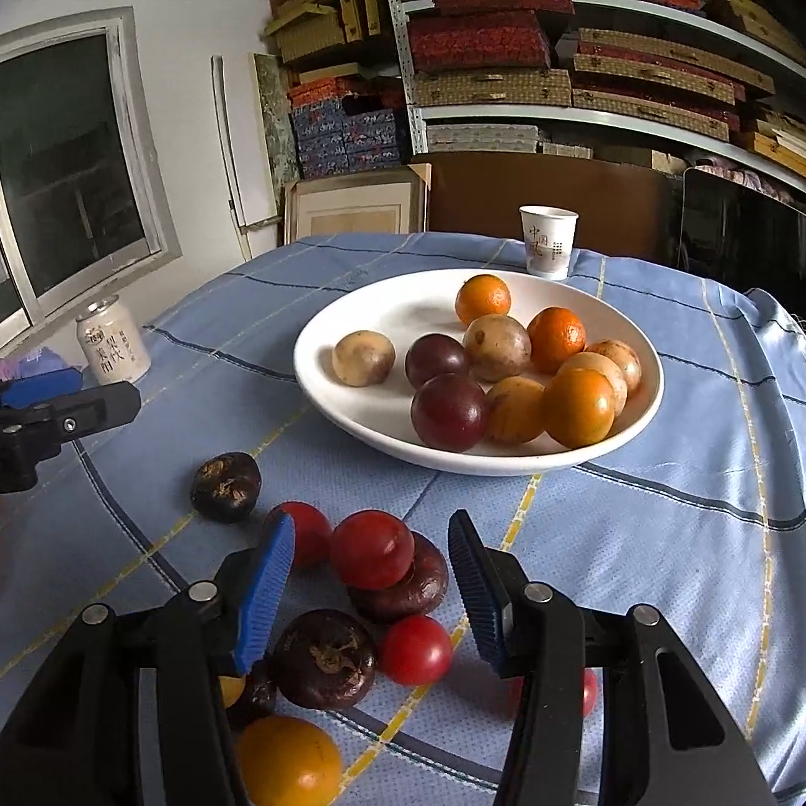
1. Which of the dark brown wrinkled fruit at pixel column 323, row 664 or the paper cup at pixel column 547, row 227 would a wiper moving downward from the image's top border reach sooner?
the paper cup
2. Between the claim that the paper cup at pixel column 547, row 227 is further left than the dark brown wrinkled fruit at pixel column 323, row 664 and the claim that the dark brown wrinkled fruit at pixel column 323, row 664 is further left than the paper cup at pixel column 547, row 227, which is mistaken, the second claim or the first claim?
the first claim
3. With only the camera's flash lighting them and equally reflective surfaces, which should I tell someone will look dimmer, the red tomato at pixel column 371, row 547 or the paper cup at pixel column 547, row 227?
the paper cup
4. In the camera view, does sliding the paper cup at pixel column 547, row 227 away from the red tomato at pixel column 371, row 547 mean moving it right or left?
right
